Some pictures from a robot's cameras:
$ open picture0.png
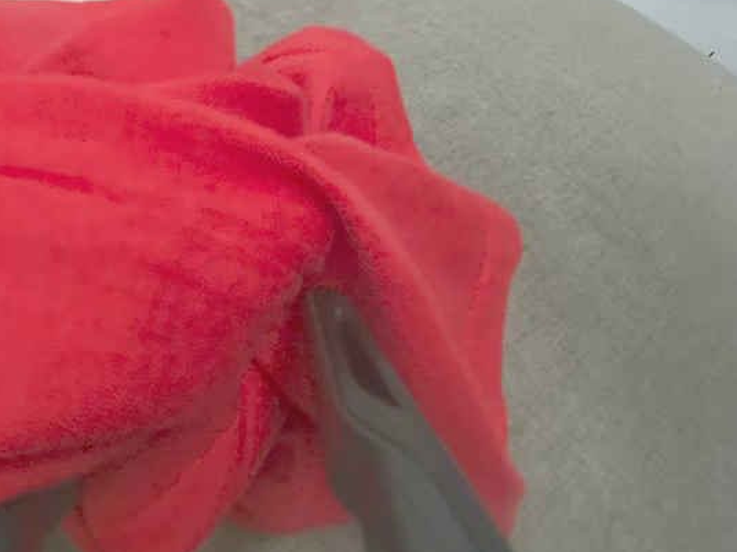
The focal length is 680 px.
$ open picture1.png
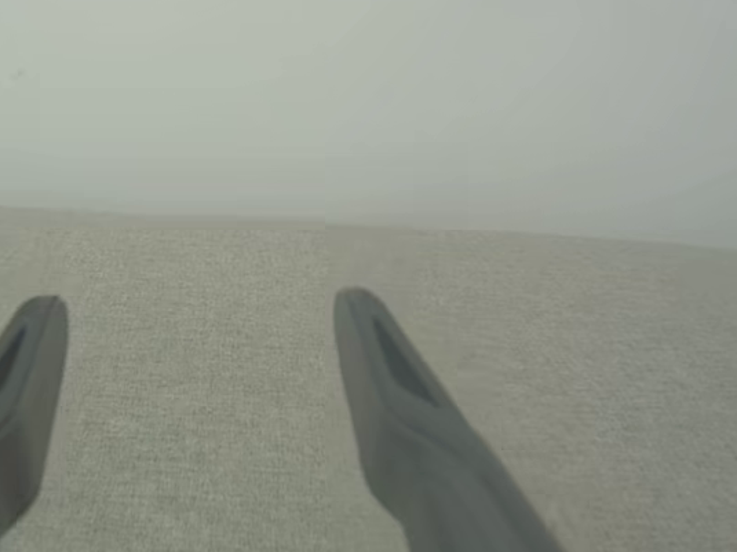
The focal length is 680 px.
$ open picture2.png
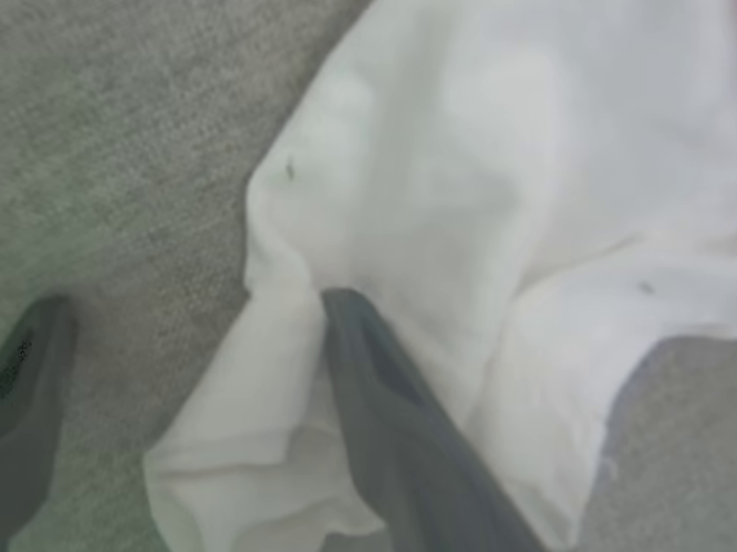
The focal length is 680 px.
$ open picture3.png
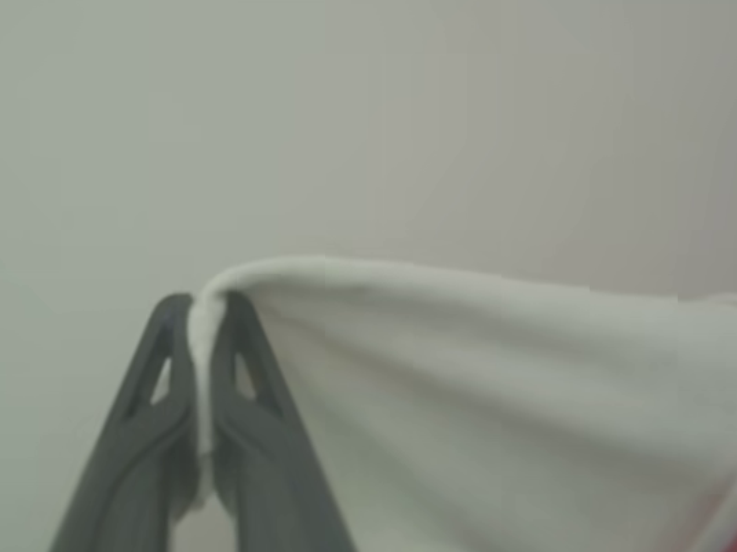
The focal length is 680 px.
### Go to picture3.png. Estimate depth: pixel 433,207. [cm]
The scene depth at pixel 433,207 is 27.4 centimeters.

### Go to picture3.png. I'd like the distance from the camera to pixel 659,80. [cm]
The camera is separated from pixel 659,80 by 28.2 centimeters.

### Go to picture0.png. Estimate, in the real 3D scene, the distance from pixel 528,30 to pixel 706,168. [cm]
The actual distance between pixel 528,30 and pixel 706,168 is close to 11.1 centimeters.

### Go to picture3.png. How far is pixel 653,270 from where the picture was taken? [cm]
The depth of pixel 653,270 is 29.3 centimeters.

